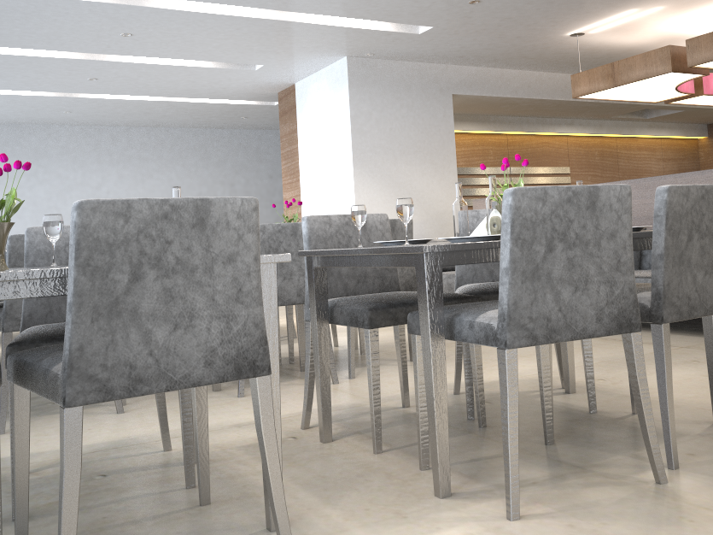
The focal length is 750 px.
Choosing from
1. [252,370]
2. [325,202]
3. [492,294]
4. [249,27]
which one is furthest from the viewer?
[325,202]

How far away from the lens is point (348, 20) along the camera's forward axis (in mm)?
6320

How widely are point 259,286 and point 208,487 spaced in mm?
689

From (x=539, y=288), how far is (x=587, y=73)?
220 inches

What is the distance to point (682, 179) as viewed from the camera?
17.2 feet

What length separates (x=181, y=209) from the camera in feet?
4.91

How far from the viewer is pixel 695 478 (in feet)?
6.49

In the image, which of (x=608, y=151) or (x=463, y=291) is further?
(x=608, y=151)

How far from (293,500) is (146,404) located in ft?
5.15

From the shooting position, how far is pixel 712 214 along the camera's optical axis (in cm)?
217

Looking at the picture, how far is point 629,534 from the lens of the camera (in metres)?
1.66

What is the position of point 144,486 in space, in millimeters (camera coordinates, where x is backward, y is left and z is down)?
(-2216, 596, 613)

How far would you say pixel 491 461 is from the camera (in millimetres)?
2231

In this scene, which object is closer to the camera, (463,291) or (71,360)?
(71,360)

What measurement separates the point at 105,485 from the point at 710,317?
1930 mm

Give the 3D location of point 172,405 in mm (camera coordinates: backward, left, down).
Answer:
(-3335, 787, 587)

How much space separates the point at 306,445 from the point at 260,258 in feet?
3.26

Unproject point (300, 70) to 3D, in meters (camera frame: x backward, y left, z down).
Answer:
(-7.84, 0.60, -2.08)

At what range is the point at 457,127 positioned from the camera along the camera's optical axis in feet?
30.5

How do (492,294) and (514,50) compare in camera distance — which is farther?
(514,50)

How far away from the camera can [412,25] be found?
6.62 metres

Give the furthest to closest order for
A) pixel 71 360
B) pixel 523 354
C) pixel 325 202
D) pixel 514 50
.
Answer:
1. pixel 325 202
2. pixel 514 50
3. pixel 523 354
4. pixel 71 360

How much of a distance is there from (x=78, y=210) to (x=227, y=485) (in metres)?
1.07
